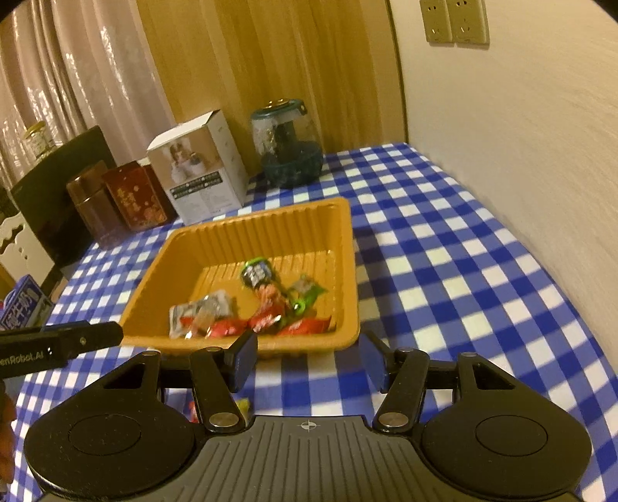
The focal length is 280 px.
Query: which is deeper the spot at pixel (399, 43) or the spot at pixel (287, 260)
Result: The spot at pixel (399, 43)
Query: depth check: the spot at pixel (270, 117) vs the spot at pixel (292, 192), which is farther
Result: The spot at pixel (292, 192)
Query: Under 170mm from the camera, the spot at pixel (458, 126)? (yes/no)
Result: No
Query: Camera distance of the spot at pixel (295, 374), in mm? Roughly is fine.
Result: 268mm
